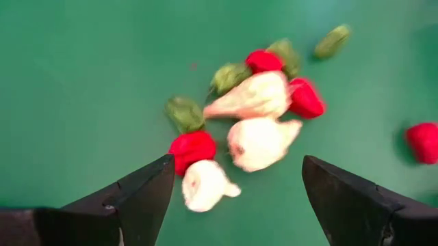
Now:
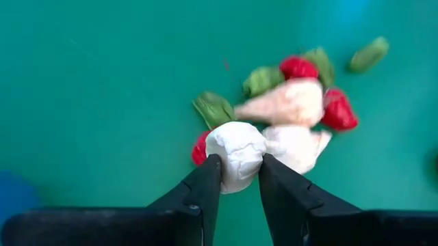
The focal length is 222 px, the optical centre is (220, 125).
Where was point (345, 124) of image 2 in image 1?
[312, 110]
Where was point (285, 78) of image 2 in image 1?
[252, 72]
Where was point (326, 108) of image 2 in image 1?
[292, 97]
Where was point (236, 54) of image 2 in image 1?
[202, 54]
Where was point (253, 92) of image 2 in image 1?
[219, 90]
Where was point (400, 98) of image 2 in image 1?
[366, 81]
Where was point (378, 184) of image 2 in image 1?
[351, 165]
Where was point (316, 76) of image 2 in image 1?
[280, 67]
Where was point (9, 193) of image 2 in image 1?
out of view
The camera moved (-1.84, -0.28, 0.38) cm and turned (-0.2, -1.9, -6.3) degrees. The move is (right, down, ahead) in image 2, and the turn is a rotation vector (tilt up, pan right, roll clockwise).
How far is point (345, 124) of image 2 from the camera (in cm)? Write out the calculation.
Match in image 1: (312, 110)
Lens distortion: small
Corrected for the turn = (312, 110) rotated by (0.2, 1.9, 6.3) degrees = (322, 120)
Parallax in x = 322 - 345 = -23 px
Pixels from centre = 322 - 220 = 102 px
Depth = (focal length * move right - pixels from centre * move ahead) / parallax = (222 * (-1.84) - 102 * 0.38) / (-23) = (-408.48 - 38.76) / (-23) = -447.24 / (-23) = 19.4 cm
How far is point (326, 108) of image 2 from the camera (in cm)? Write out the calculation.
Match in image 1: (292, 97)
Lens distortion: small
Corrected for the turn = (292, 97) rotated by (0.2, 1.9, 6.3) degrees = (303, 104)
Parallax in x = 303 - 326 = -23 px
Pixels from centre = 303 - 220 = 83 px
Depth = (focal length * move right - pixels from centre * move ahead) / parallax = (222 * (-1.84) - 83 * 0.38) / (-23) = (-408.48 - 31.54) / (-23) = -440.02 / (-23) = 19.1 cm
